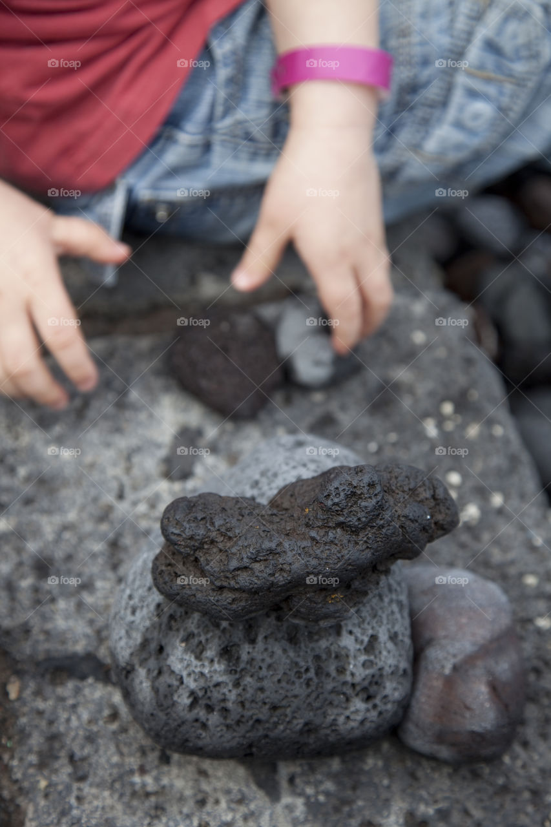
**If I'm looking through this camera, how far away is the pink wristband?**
482 mm.

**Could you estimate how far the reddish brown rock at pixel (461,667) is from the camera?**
422 mm.

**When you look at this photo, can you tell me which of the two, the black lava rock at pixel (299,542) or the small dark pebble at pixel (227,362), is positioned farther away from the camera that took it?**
The small dark pebble.

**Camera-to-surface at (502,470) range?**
529 mm.

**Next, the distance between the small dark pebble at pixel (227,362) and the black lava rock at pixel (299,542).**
164 mm.

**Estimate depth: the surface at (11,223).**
473 mm.

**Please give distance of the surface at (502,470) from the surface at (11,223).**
267 mm.

